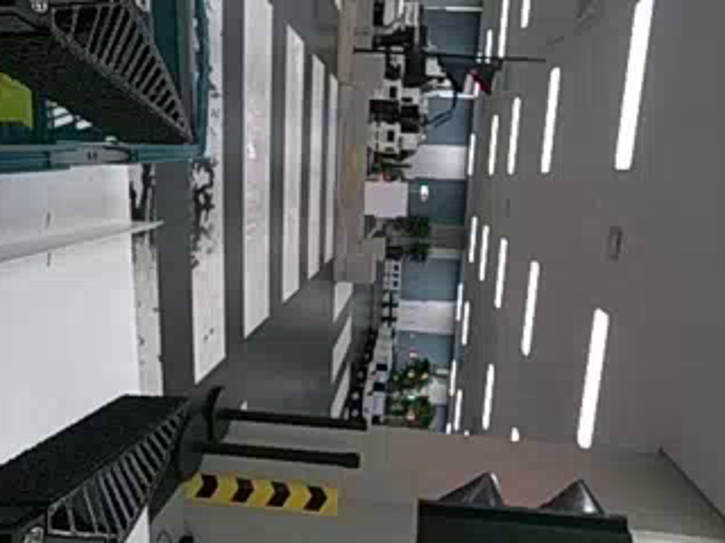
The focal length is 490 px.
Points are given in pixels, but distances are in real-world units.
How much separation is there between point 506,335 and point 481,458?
5177 mm

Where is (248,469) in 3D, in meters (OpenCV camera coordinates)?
(-0.613, 1.063, 2.631)

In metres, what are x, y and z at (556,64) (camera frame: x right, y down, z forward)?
(2.364, -2.537, 5.943)

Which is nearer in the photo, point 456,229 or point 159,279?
point 159,279

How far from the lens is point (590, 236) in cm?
449.1

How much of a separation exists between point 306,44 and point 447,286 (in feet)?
31.719

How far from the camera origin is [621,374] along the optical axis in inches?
142.52

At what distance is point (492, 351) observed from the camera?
8.745m

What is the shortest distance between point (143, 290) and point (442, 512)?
1.439m

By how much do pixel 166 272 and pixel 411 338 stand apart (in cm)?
1168.8

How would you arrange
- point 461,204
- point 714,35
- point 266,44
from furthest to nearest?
1. point 461,204
2. point 266,44
3. point 714,35

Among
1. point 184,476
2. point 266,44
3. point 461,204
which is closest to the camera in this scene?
point 184,476

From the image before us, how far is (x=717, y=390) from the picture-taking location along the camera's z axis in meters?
2.512

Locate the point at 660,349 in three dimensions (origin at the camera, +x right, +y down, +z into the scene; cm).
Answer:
(189.0, 49.7, 309.1)

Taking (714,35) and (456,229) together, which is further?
(456,229)

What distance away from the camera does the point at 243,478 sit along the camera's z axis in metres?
2.516

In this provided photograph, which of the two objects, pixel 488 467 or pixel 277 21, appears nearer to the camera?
pixel 488 467

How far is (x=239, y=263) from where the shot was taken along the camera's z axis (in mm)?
3106

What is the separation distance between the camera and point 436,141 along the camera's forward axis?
43.164 feet

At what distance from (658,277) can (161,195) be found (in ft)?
9.936

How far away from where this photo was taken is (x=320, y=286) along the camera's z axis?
5836 millimetres

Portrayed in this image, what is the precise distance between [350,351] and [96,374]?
8614 mm

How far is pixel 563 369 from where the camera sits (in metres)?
4.932
